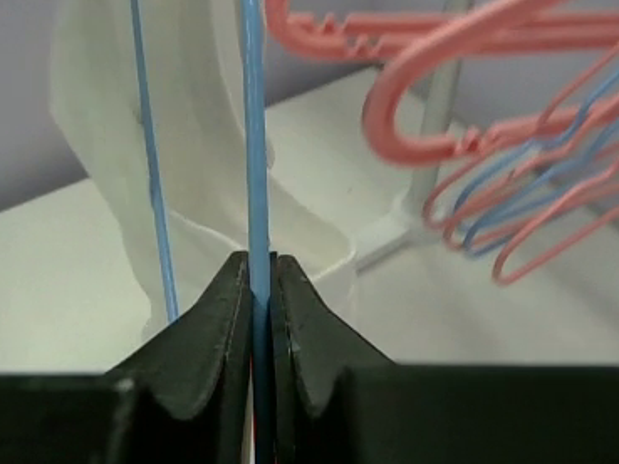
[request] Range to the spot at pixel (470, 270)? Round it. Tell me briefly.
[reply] Approximately 66 centimeters.
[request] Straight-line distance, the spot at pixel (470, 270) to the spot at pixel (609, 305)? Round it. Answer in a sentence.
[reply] The distance is about 13 centimeters.
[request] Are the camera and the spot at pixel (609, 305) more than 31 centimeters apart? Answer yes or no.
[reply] Yes.
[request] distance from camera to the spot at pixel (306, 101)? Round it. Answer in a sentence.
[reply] The spot at pixel (306, 101) sits about 87 centimeters away.
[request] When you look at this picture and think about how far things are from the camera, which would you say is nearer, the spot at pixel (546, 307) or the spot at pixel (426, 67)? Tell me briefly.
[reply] The spot at pixel (426, 67), it seems.
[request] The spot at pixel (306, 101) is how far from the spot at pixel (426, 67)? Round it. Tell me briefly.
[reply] About 59 centimeters, straight-line.
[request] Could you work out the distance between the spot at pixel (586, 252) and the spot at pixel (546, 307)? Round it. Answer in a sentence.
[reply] My estimate is 9 centimeters.
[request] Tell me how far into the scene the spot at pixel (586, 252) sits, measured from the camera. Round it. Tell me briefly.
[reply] Around 68 centimeters.
